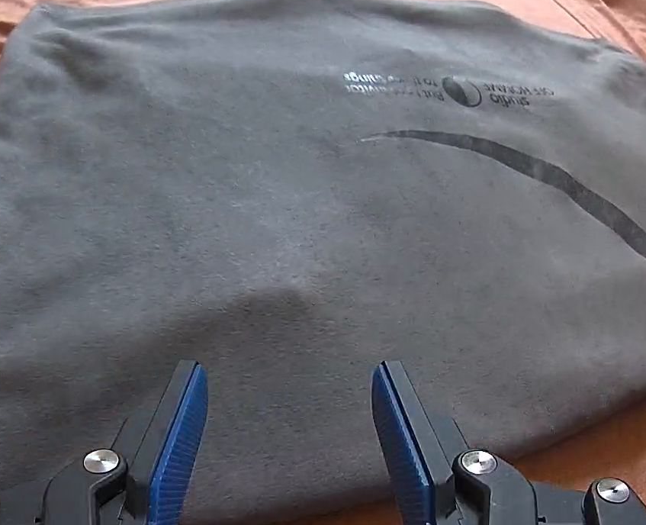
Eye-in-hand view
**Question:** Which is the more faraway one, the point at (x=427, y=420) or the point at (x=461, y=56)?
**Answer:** The point at (x=461, y=56).

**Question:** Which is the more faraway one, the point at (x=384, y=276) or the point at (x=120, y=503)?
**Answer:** The point at (x=384, y=276).

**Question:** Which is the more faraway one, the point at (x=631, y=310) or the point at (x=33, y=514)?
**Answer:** The point at (x=631, y=310).

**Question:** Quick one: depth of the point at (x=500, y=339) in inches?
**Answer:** 7.5 in.

